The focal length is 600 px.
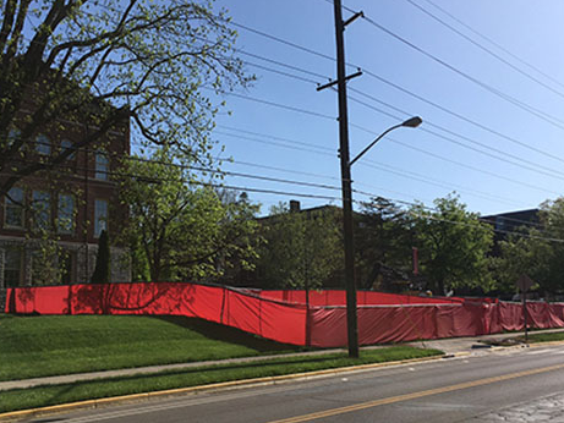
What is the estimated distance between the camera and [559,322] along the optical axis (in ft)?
127

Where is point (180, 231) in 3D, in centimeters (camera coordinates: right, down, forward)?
(-625, 124, 3668)

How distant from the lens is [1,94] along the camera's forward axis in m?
20.5

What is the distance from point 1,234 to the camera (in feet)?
122

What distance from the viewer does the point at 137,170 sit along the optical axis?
3595cm

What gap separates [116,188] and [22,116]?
921 cm

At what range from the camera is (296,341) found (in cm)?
2289

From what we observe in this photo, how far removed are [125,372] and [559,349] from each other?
17602 millimetres

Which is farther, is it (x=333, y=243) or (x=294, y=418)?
(x=333, y=243)

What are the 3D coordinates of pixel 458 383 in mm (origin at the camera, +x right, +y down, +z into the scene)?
(3943, 3854, 13600)

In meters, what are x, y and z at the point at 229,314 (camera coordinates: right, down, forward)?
(-2.12, 4.15, 24.01)

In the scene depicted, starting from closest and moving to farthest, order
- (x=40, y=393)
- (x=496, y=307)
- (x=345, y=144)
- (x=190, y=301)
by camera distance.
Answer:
1. (x=40, y=393)
2. (x=345, y=144)
3. (x=190, y=301)
4. (x=496, y=307)

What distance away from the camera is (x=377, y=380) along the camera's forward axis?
48.2 ft

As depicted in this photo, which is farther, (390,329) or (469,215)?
(469,215)

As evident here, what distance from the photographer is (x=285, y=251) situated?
64.5 meters

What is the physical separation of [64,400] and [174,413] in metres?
2.39

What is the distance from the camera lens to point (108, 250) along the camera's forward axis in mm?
36212

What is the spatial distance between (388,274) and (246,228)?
13.8 m

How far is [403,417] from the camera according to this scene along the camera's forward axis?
934 centimetres

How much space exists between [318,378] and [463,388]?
413cm

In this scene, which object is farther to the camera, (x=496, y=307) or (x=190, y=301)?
(x=496, y=307)

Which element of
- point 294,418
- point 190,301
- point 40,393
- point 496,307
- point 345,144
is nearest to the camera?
point 294,418

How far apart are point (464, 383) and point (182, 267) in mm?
26702
